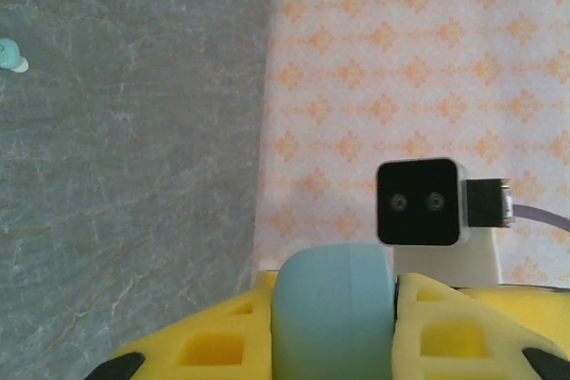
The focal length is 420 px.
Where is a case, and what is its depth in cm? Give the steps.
Pixel: (330, 317)
Edges: (272, 322), (394, 322)
Size in the image = 394 - 272 = 122 px
Actual size: about 2.2 cm
Distance from the camera = focal length * actual size / size in the image = 420 * 2.2 / 122 = 7.6 cm
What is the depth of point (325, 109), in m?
0.809
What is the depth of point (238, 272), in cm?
68.6
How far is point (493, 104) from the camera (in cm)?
73.7
